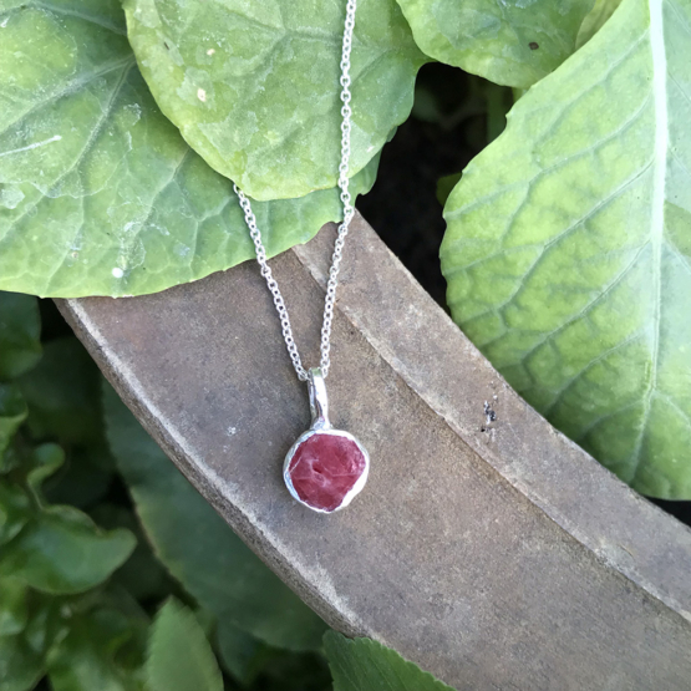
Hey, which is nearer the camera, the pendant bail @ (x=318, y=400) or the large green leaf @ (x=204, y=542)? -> The pendant bail
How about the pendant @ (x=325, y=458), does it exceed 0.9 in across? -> No
